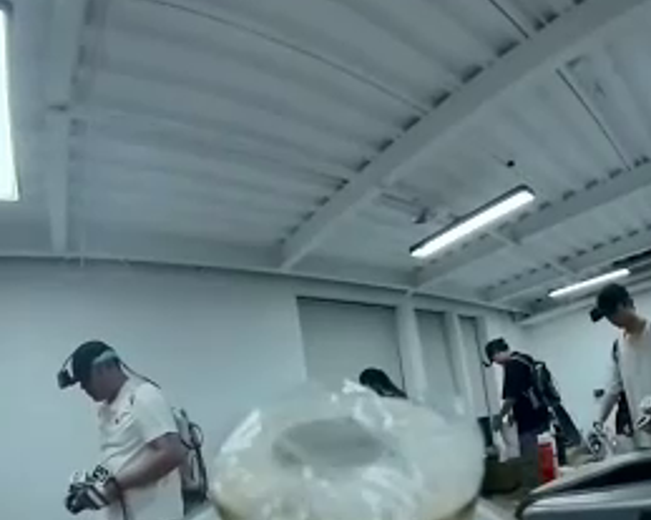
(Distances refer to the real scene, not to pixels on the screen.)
* **range point (x=506, y=182) to point (x=31, y=498):** 4.47 meters
* **proximity winner point (x=471, y=66) vs point (x=428, y=167):** Point (x=471, y=66)
* **depth at point (x=506, y=182):** 3.22 meters
* **depth reading for point (x=471, y=164):** 2.97 meters
* **closer to camera (point (x=473, y=214) vs point (x=31, y=498)):** Point (x=31, y=498)
